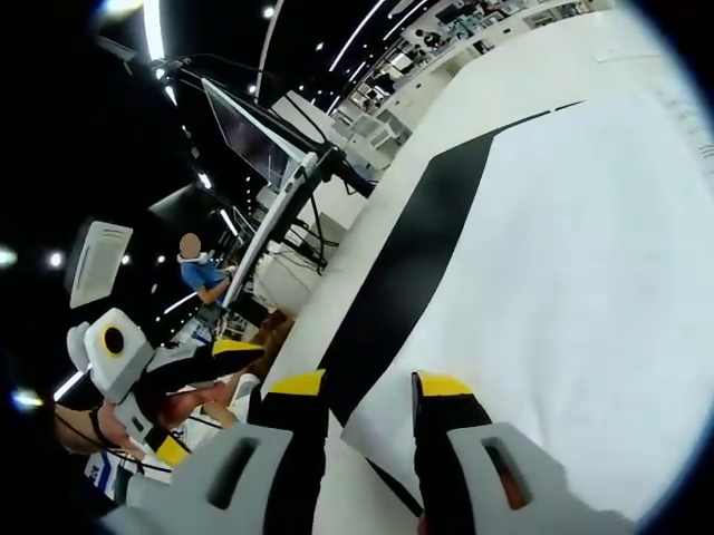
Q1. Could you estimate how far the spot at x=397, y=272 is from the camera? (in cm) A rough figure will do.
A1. Approximately 21 cm.

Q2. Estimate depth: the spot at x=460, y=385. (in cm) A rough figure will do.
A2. 9 cm.

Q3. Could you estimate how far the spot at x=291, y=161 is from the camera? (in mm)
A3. It's about 315 mm away.

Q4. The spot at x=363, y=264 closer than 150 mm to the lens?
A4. nope

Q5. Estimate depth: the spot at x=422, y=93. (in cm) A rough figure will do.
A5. I'd estimate 180 cm.

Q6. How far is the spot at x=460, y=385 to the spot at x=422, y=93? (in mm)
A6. It's about 2567 mm.

